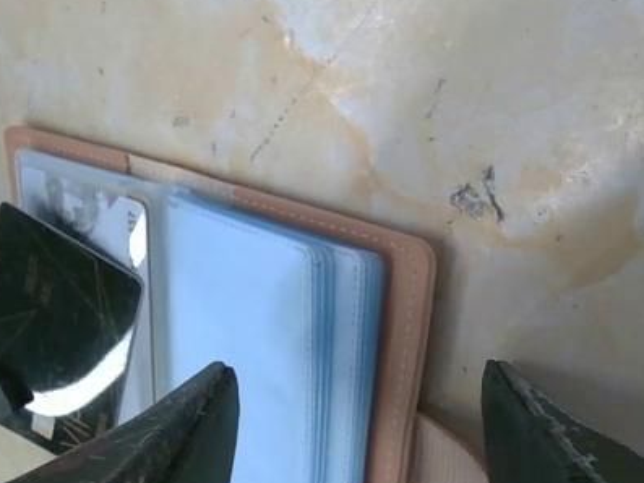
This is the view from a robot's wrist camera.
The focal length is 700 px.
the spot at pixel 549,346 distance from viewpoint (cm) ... 13.7
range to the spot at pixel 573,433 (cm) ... 9.8
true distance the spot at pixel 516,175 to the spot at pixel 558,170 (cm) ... 0.9
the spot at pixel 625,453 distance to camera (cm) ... 9.1
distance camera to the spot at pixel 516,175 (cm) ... 13.4
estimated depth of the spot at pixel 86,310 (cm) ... 21.2
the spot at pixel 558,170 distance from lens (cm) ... 12.9
